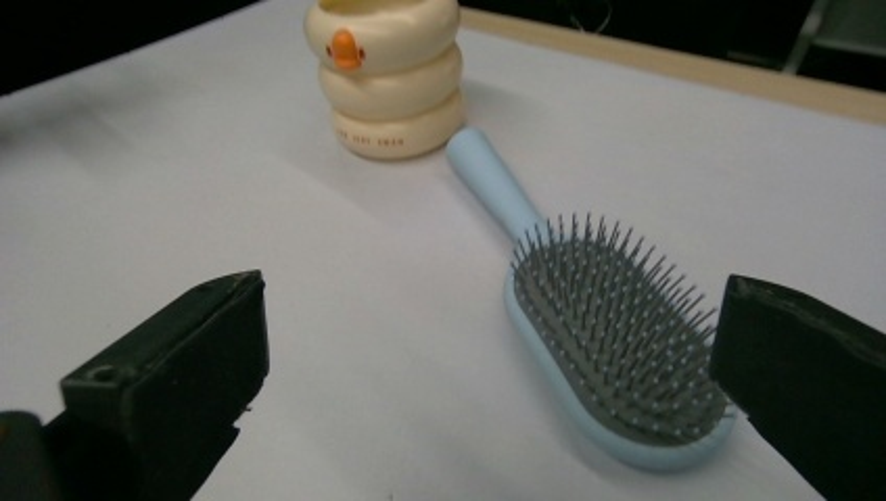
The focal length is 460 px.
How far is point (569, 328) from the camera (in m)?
0.193
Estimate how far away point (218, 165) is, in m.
0.355
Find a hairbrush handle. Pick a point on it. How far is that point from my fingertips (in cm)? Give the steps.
Where the fingertips would meet: at (478, 276), depth ≈ 11.2 cm
Hairbrush handle: at (477, 163), depth ≈ 28.5 cm
Ahead = object depth - fingertip depth = 28.5 - 11.2 = 17.3 cm
Right of the fingertips ≈ 1.3 cm
Down from the fingertips ≈ -6.1 cm
Total distance = √(ahead² + right² + down²) = √(17.3² + 1.3² + (-6.1)²) = 18.4 cm
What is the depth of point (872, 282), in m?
0.217
